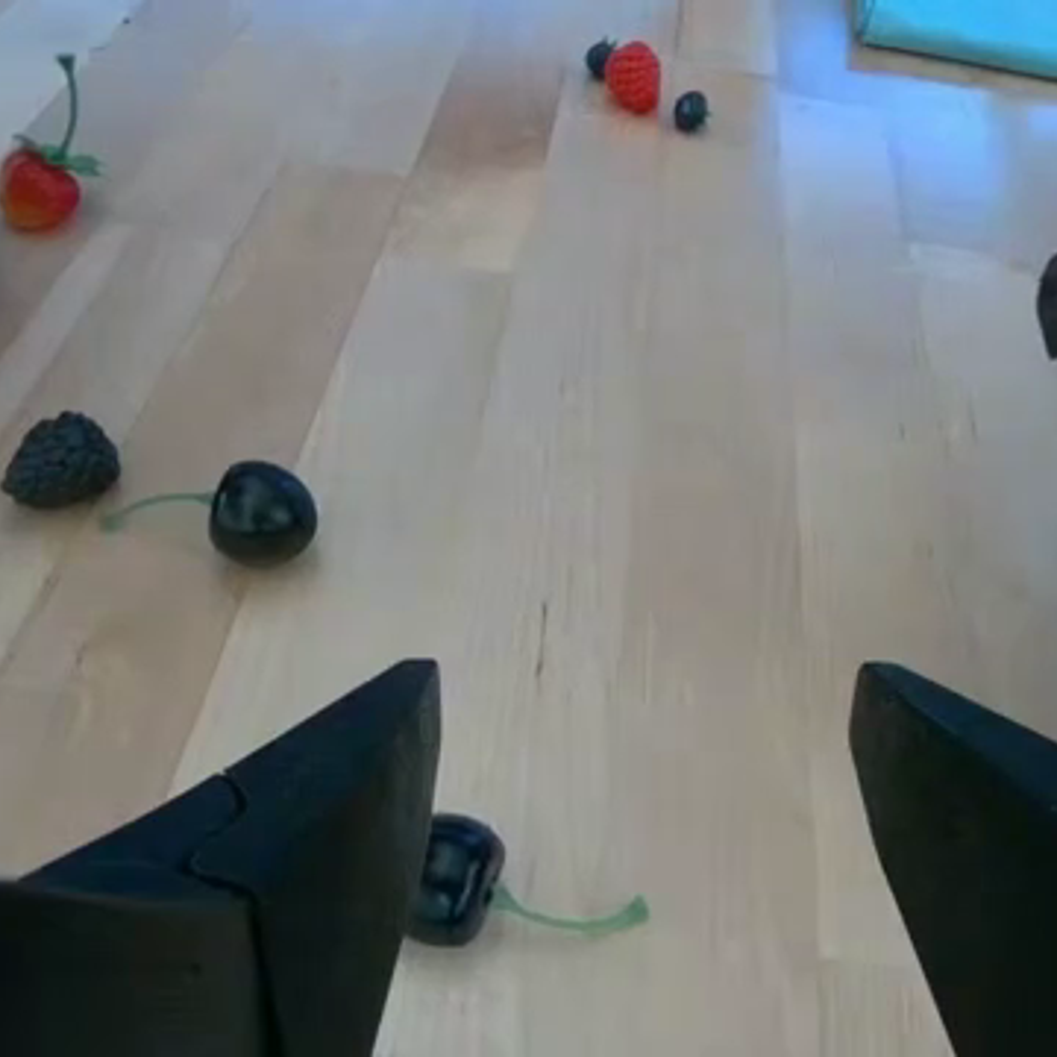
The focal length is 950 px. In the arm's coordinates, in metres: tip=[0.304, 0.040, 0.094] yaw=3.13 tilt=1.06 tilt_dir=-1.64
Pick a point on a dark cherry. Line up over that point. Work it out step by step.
Dark cherry: at (450, 876)
Where the gripper would land: (568, 969)
Offset right in the picture ~ -0.024 m
Offset up in the picture ~ 0.011 m
Picture right, in the arm's axes = (cos(yaw), sin(yaw)) = (cos(3.13), sin(3.13)) = (-1.000, 0.012)
Picture up, in the arm's axes = (-sin(yaw), cos(yaw)) = (-0.012, -1.000)
Move = offset right * picture right + offset up * picture up = -0.024 * (-1.000, 0.012) + 0.011 * (-0.012, -1.000) = (0.024, -0.011) m
New position = tip + move = (0.304, 0.040) + (0.024, -0.011) = (0.328, 0.029) m
Length of the move = sqrt(0.024**2 + (-0.011)**2) = 0.026 m
Already lined up (within 0.02 m)? 0.026 >= 0.02, so no
